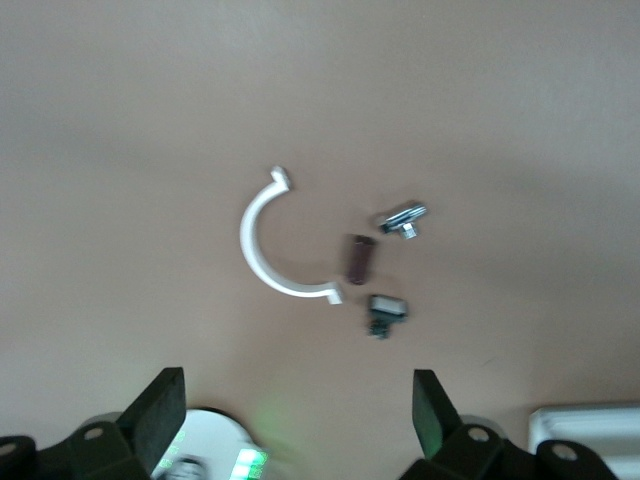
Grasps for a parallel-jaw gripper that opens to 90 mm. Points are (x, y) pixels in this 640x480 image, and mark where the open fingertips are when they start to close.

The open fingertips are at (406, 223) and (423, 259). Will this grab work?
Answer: No

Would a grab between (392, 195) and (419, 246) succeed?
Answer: Yes

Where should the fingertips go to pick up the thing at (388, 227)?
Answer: [[395, 203], [413, 240]]

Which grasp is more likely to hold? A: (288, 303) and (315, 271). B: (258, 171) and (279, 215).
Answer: B

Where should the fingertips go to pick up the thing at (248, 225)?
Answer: [[254, 275], [283, 268]]

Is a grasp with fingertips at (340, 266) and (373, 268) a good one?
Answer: Yes

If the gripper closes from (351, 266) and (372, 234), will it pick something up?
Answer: No

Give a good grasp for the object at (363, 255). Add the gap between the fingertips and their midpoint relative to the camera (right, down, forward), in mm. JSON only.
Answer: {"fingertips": [[342, 254], [376, 262]], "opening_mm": 47, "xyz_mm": [49, 19, 523]}

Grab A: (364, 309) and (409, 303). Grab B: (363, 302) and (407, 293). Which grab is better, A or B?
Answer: A

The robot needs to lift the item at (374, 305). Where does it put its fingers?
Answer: [[364, 300], [408, 312]]

